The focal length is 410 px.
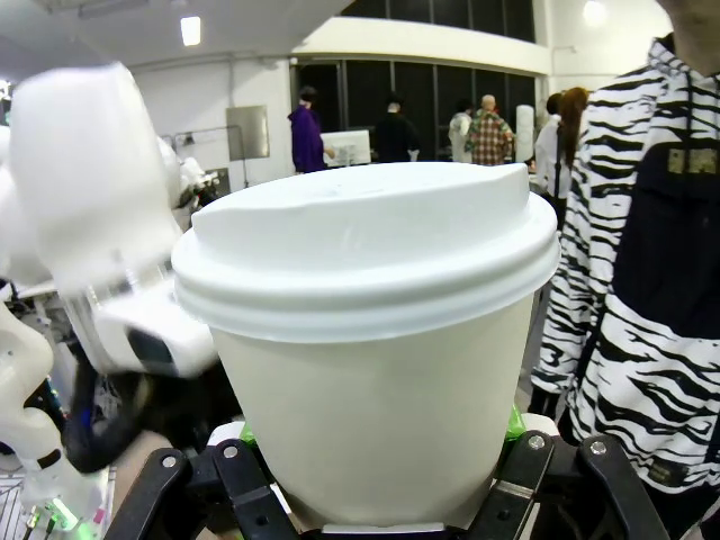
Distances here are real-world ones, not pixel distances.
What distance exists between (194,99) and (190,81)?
0.30m

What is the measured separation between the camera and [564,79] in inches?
250.03

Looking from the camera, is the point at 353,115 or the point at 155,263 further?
the point at 353,115

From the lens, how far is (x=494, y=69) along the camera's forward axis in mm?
6657

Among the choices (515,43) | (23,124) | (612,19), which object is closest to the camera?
(23,124)

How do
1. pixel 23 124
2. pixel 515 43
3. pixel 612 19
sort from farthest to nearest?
pixel 515 43 → pixel 612 19 → pixel 23 124

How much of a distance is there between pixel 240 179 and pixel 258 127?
85.9cm

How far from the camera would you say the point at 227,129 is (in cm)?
580.1

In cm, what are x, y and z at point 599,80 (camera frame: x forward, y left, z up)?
(553.9, -403.8, 335.3)

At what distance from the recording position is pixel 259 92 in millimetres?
5806

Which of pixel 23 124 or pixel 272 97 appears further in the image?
pixel 272 97

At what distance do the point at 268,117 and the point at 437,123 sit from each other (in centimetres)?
287.6

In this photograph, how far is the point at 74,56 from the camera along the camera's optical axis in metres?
3.27

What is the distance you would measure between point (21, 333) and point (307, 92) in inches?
161.11

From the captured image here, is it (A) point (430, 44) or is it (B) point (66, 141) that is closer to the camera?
(B) point (66, 141)

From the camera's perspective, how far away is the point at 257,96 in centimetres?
580.3

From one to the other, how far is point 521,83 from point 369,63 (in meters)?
3.09

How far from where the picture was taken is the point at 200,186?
206.1 centimetres

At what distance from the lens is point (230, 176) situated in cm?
598.1

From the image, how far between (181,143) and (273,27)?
249.9 cm

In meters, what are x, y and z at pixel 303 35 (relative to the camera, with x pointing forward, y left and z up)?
(4.565, 0.732, 3.099)

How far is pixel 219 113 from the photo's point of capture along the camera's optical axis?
18.670ft

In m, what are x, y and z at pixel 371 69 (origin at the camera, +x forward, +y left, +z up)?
(6.214, -0.186, 3.476)
